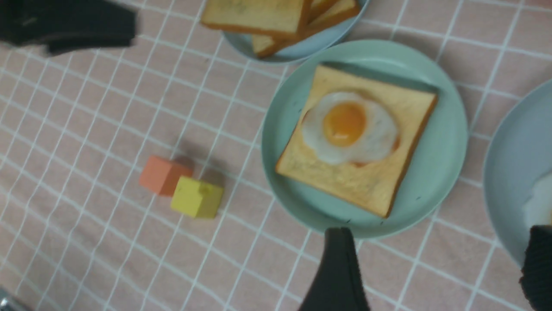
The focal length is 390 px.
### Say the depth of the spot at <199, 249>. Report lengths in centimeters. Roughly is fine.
I'd say 42 cm.

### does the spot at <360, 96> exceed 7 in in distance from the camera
yes

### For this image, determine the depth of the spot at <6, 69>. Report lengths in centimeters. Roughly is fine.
63 cm, roughly.

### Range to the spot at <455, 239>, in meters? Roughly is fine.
Roughly 0.32 m from the viewpoint.

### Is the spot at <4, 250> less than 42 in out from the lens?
yes

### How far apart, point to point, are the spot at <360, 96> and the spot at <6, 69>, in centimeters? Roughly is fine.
My estimate is 59 cm.

